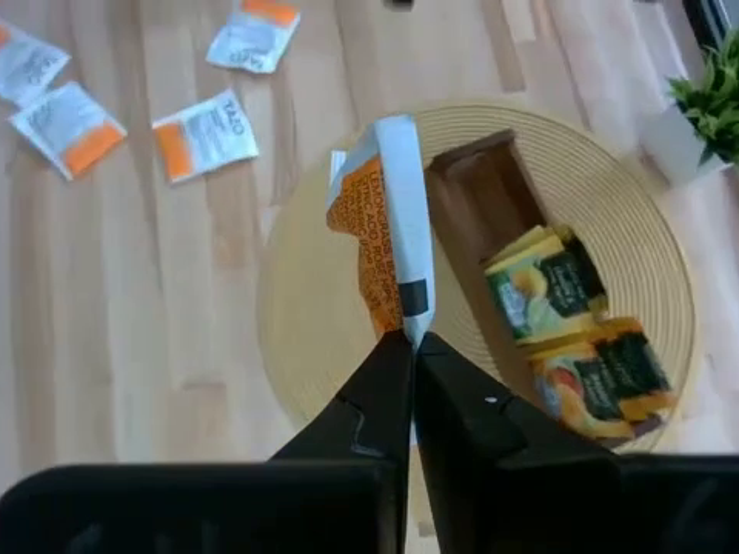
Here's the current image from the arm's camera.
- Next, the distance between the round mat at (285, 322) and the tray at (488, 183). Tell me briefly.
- Around 203 mm.
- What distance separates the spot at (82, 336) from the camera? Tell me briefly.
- 406 mm from the camera.
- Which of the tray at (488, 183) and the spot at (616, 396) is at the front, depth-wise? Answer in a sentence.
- The spot at (616, 396) is closer.
